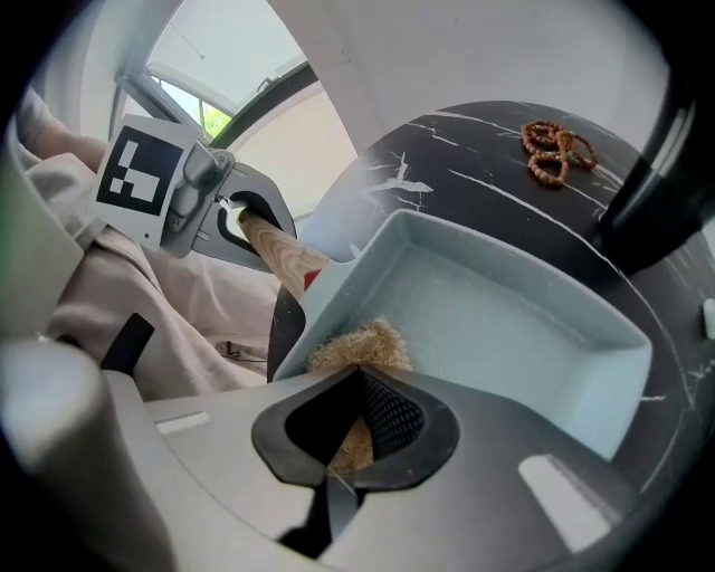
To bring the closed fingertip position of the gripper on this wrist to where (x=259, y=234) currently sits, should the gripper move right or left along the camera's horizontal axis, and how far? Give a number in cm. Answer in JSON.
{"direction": "left", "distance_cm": 8.3}

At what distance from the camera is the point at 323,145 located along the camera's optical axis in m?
0.80

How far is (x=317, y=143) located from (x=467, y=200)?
1.01 metres

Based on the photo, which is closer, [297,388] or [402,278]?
[297,388]

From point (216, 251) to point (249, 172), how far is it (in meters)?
0.08

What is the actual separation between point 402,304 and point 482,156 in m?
0.20

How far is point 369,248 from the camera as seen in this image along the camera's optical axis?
0.363 feet

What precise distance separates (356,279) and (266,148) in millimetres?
1170

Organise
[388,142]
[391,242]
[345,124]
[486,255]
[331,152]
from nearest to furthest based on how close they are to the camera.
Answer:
[486,255], [391,242], [388,142], [345,124], [331,152]

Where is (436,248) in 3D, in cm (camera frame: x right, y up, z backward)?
(5.9, 2.5, -12.1)

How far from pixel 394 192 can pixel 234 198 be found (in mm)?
166

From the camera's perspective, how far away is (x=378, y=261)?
122mm

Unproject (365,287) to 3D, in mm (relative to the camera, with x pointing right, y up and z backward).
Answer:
(6, -4, -126)

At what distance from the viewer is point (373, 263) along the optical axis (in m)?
0.12

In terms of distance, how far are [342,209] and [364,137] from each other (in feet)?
1.54

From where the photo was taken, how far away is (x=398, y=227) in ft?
0.39

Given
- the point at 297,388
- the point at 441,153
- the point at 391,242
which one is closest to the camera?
the point at 297,388

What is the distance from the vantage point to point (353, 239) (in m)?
0.17

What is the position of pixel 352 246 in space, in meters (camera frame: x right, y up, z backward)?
(-0.006, 0.035, -0.166)

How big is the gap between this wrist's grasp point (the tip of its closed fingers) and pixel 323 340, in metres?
0.02

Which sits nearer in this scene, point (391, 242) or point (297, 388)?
point (297, 388)

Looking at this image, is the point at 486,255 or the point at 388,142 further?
the point at 388,142

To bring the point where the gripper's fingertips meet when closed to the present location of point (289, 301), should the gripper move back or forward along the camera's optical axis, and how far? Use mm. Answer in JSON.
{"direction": "forward", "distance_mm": 66}

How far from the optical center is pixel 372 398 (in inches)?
3.48

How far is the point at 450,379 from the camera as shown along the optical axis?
9.1 centimetres

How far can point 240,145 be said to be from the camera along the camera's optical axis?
2.403 ft

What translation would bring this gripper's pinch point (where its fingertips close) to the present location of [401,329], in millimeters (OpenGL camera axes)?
(38, 19, -9)
